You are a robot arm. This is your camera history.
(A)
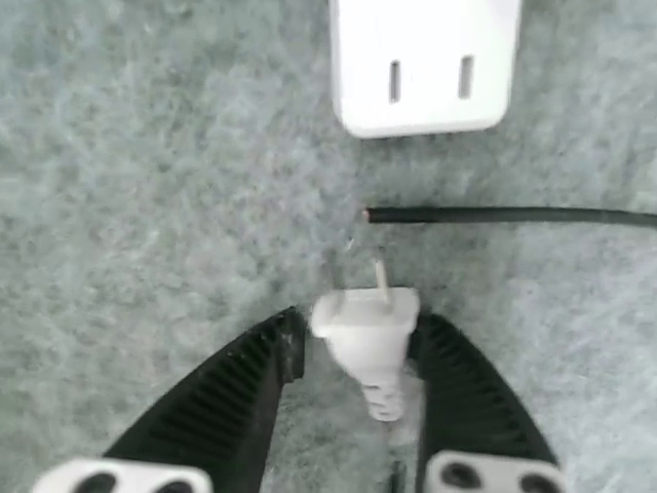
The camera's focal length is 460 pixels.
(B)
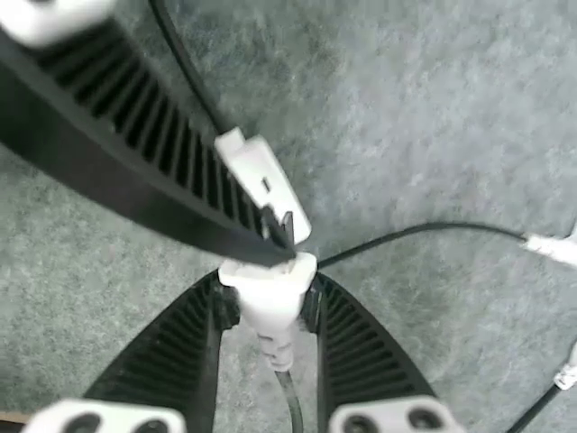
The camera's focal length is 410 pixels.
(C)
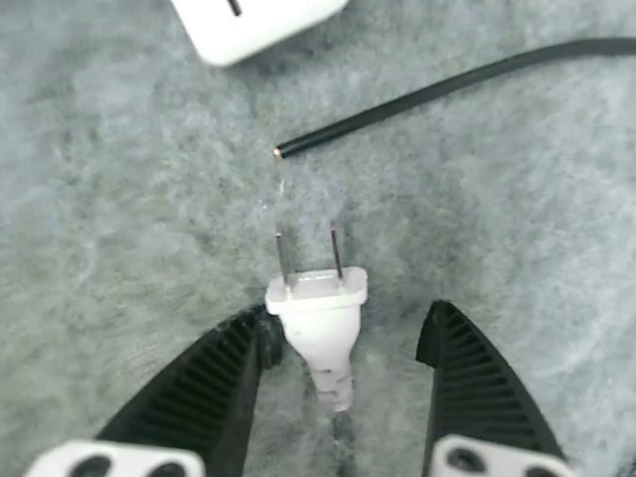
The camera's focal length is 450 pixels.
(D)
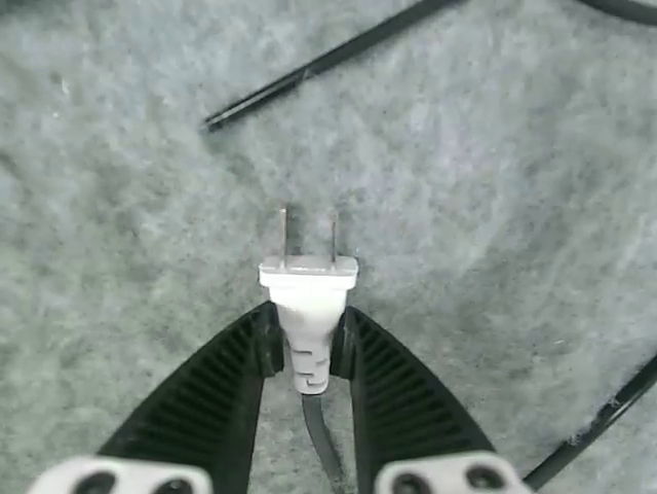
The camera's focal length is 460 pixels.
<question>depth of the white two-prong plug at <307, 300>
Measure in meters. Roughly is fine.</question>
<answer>0.12 m</answer>
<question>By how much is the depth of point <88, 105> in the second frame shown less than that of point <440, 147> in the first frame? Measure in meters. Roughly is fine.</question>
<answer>0.04 m</answer>
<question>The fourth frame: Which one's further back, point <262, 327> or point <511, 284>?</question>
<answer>point <511, 284></answer>
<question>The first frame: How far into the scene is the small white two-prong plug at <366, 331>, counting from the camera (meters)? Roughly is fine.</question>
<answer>0.11 m</answer>
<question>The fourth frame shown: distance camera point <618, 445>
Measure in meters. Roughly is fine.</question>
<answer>0.17 m</answer>
